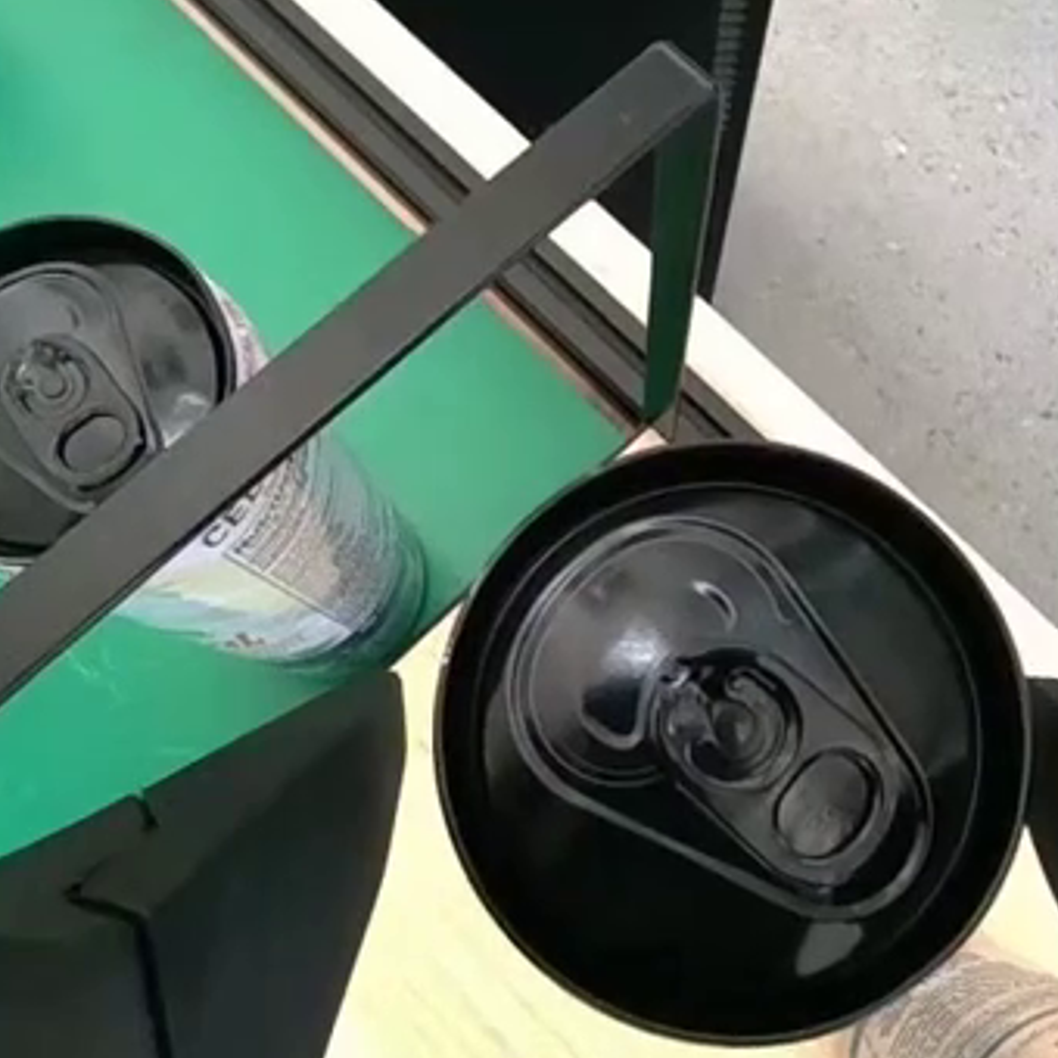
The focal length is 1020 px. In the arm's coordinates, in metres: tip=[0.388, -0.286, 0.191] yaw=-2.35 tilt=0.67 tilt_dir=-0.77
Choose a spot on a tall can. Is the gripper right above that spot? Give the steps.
Tall can: at (735, 745)
Spot straight below the gripper: (714, 719)
Offset right in the picture ≈ 0.001 m
Offset up in the picture ≈ -0.004 m
Picture right, in the arm's axes = (cos(yaw), sin(yaw)) = (cos(-2.35), sin(-2.35)) = (-0.703, -0.711)
Picture up, in the arm's axes = (-sin(yaw), cos(yaw)) = (0.711, -0.703)
Move = offset right * picture right + offset up * picture up = 0.001 * (-0.703, -0.711) + (-0.004) * (0.711, -0.703) = (-0.004, 0.002) m
Goal = tip + move = (0.388, -0.286) + (-0.004, 0.002) = (0.384, -0.284) m
Distance to move = sqrt((-0.004)^2 + 0.002^2) = 0.004 m
Lined up (within 0.02 m)? 0.004 < 0.02, so yes
